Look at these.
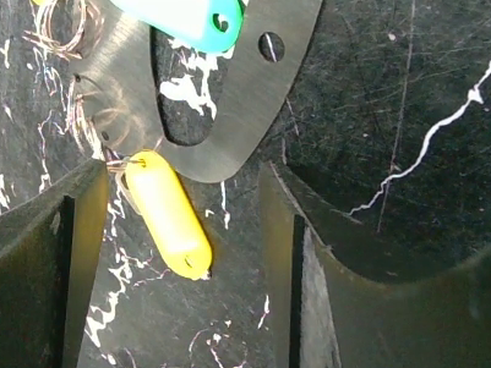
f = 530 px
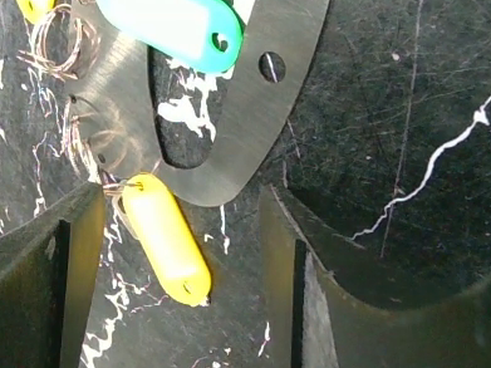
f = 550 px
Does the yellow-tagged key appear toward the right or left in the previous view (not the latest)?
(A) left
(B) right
A
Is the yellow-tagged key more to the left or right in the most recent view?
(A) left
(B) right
A
